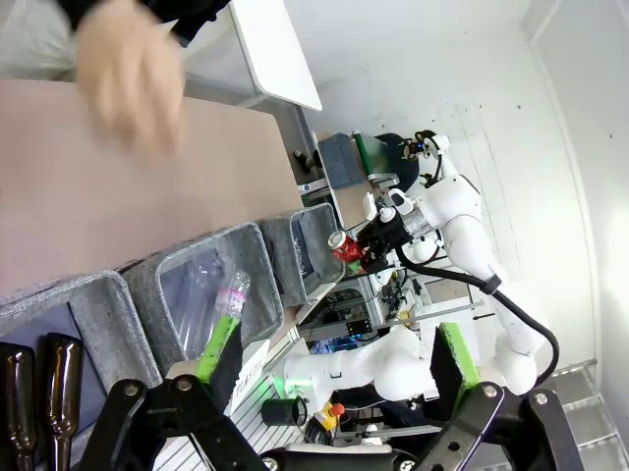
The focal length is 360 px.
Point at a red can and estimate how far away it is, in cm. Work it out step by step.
Position in the image: (341, 244)
Endpoints: (330, 234), (356, 260)
Size in the image = √((356 - 330)² + (260 - 234)²) = 37 px
Physical size ≈ 8.7 cm
Depth = focal length × physical size / size in the image = 360 × 8.7 / 37 = 84.6 cm
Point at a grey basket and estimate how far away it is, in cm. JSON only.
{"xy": [241, 242], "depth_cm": 69.5}
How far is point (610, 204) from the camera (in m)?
2.366
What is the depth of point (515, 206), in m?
3.289
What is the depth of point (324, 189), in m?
2.097
